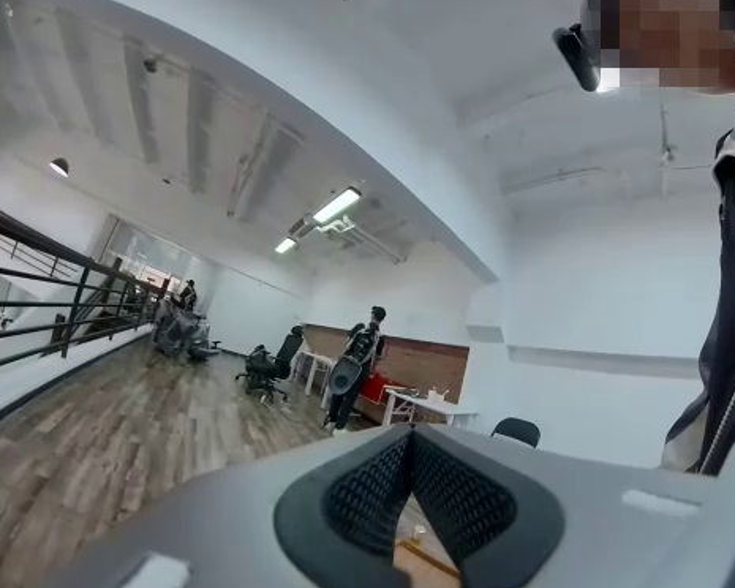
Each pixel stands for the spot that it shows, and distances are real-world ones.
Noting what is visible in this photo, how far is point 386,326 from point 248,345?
3.667 meters

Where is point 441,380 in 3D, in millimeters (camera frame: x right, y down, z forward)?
(886, 1053, 2681)

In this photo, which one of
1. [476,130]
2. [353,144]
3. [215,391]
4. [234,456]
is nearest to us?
[353,144]

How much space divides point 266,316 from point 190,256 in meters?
2.281

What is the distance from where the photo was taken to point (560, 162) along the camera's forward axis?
5.801ft

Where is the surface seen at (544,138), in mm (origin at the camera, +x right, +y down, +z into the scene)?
(1609, -1537, 1674)

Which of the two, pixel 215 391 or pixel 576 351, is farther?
pixel 215 391

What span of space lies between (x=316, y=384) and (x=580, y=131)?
18.379ft

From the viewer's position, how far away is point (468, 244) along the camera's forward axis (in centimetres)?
188.0

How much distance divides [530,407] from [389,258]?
3226 mm

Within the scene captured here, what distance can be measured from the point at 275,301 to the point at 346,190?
3.929 metres

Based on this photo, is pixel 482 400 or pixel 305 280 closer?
pixel 482 400

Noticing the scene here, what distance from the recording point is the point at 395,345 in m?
3.518

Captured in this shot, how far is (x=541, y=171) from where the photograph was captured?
1.943 m

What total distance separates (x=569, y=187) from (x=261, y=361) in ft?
15.646

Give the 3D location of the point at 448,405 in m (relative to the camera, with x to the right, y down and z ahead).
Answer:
(0.765, 1.094, 2.084)

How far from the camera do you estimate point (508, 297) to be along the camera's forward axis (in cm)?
219.1

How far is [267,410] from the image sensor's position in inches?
110.29

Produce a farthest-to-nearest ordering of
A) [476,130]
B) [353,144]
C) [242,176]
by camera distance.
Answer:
1. [242,176]
2. [476,130]
3. [353,144]

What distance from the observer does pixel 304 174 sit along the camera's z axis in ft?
12.093

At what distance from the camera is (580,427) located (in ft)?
4.428

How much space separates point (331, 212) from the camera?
345.3cm

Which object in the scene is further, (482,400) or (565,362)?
(482,400)
